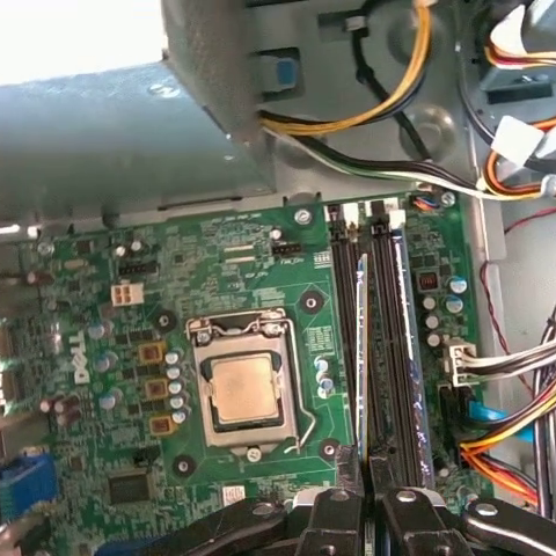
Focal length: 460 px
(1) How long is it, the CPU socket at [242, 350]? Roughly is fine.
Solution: 3 inches.
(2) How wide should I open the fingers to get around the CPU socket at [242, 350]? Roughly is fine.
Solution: 2 inches.
